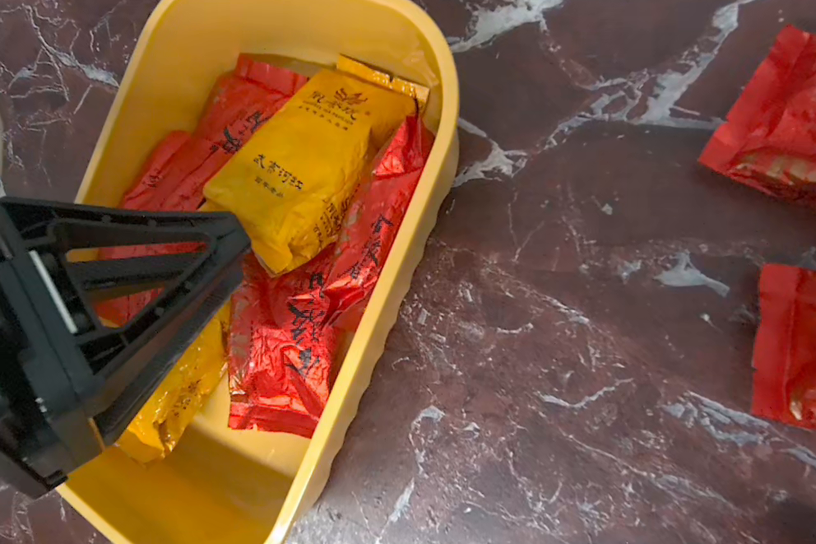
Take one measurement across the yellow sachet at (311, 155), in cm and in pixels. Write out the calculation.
Actual span ~ 5.2 cm
Opposite edges: (271, 117), (351, 194)
Apparent span = sqrt((351 - 271)**2 + (194 - 117)**2) = 111 px
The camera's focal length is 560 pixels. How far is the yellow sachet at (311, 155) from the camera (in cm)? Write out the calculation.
Distance = focal length * actual span / apparent span = 560 * 5.2 / 111 = 26.2 cm
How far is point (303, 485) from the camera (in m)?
0.21
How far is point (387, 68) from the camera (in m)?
0.27
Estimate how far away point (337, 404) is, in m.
0.21
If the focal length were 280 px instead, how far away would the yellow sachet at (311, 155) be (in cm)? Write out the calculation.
Distance = focal length * actual span / apparent span = 280 * 5.2 / 111 = 13.1 cm
